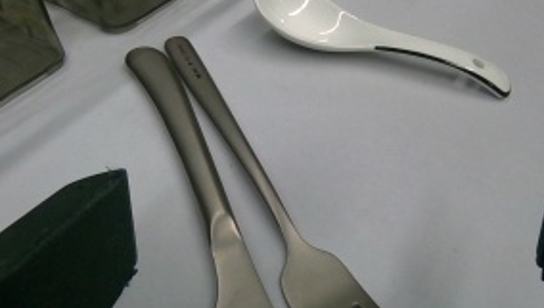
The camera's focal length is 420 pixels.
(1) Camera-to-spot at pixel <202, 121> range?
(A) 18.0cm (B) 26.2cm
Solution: A
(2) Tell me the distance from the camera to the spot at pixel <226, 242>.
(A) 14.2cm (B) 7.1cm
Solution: A
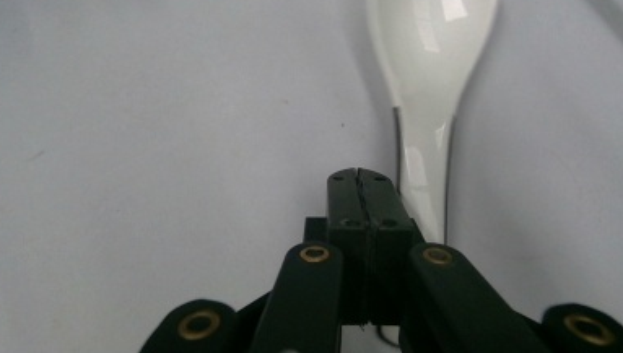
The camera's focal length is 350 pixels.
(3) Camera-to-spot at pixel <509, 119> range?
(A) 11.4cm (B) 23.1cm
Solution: A
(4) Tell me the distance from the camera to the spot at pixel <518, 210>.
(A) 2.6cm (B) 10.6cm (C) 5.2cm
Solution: B
